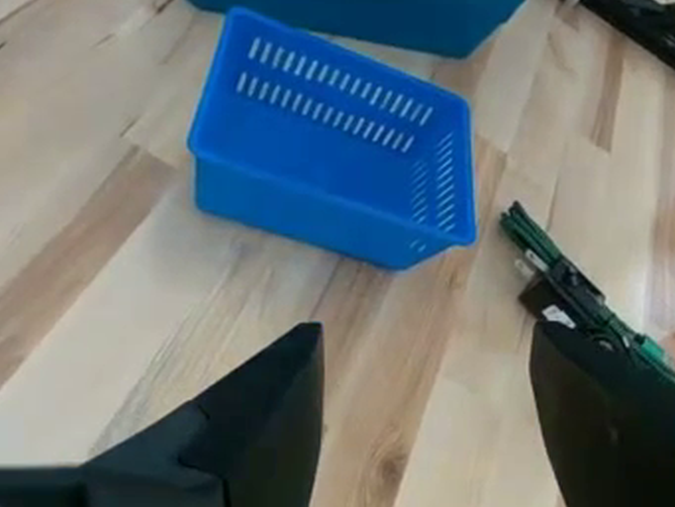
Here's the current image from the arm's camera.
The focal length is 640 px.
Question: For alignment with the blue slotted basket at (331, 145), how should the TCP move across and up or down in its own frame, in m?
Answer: left by 0.040 and down by 0.028

